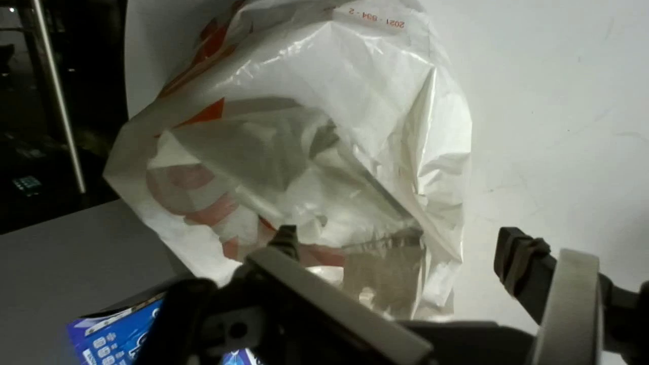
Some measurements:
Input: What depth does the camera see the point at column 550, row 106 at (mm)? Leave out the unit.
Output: 261
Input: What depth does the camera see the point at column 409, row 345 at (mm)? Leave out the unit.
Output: 74
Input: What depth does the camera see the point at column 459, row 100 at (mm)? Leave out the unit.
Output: 280
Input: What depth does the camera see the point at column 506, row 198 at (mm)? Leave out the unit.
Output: 301
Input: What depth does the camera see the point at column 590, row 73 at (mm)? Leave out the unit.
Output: 240
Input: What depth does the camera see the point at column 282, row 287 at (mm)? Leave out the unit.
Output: 103
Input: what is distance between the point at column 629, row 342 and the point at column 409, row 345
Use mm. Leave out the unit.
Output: 88
